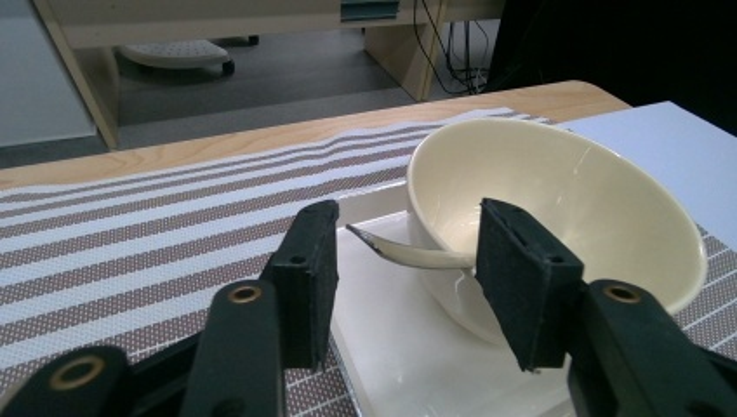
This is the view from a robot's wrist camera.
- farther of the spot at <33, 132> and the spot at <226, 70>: The spot at <226, 70>.
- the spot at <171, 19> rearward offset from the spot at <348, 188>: 31.7 in.
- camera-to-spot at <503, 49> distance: 47.8 in.
